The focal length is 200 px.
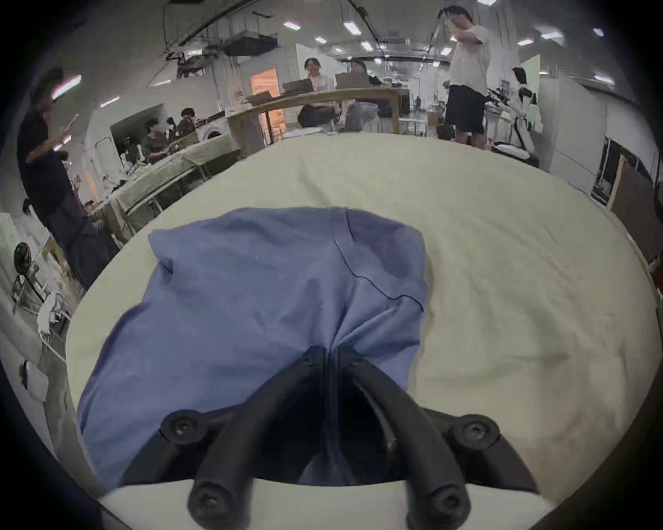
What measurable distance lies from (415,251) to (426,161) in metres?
0.382

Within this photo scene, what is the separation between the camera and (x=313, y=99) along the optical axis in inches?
49.27

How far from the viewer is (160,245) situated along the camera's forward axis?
21.1 cm

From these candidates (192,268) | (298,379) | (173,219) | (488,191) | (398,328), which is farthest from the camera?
(173,219)

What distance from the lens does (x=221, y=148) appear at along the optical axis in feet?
4.215

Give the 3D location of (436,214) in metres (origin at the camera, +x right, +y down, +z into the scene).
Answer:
(0.142, -0.069, 0.241)

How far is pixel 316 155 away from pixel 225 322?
1.697 ft

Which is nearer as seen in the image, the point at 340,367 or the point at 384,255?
the point at 340,367

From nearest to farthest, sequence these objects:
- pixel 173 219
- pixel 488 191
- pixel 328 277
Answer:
pixel 328 277
pixel 488 191
pixel 173 219

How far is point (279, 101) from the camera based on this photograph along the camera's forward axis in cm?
129.5

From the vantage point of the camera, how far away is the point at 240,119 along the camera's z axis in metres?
1.549

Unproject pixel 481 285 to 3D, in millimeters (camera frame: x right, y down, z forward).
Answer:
(142, 20, 154)

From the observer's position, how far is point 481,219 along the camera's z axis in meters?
0.228

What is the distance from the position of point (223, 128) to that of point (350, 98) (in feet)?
4.568

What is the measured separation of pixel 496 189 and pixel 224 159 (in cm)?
184.3

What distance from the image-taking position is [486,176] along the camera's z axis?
351 millimetres

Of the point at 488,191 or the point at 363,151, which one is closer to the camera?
the point at 488,191

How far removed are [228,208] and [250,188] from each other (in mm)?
83

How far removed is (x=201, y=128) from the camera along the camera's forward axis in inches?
64.50

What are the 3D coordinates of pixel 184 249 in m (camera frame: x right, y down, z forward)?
(-0.185, -0.020, 0.206)

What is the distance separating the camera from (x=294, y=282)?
0.168 metres

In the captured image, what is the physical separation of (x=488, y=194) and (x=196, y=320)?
18.72 inches

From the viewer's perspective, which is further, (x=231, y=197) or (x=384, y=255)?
(x=231, y=197)
